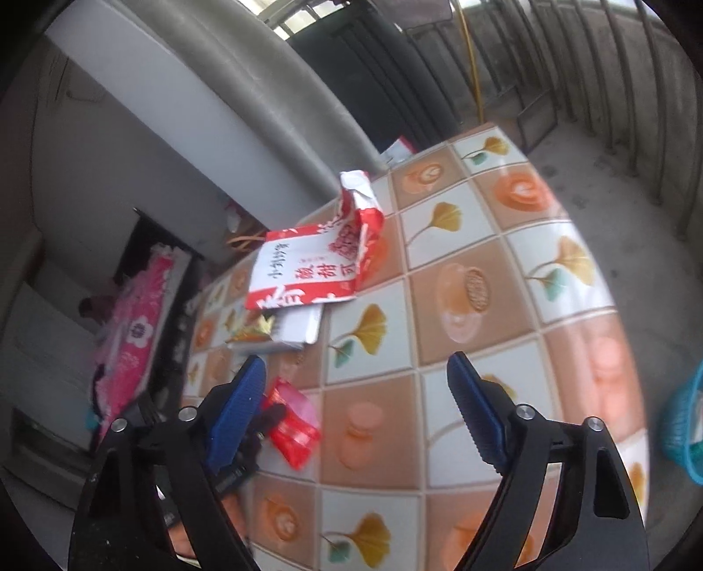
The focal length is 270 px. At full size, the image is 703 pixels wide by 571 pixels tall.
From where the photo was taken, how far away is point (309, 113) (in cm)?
67.1

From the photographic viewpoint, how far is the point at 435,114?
27.94 inches

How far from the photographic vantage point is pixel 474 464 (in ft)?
0.44

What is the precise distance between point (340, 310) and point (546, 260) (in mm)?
204

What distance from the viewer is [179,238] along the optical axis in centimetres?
180.8

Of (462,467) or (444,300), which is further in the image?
(444,300)

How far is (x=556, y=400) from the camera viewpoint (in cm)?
12.3

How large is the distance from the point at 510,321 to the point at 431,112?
0.80m

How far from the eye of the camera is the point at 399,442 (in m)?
0.17

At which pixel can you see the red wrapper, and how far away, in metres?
(295, 428), 0.211 metres

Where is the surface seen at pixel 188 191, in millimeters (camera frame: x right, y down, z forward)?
(-1150, -656, 1477)

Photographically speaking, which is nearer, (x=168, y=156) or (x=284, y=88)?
(x=284, y=88)

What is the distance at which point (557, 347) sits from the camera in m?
0.14

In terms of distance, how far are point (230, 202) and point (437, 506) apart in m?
1.41

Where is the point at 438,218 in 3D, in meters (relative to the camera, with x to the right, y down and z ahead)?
(0.082, -0.072, 0.266)

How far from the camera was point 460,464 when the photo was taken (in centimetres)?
13.9

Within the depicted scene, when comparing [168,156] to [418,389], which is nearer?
[418,389]

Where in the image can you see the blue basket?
(683, 433)

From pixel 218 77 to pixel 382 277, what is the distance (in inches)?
29.64
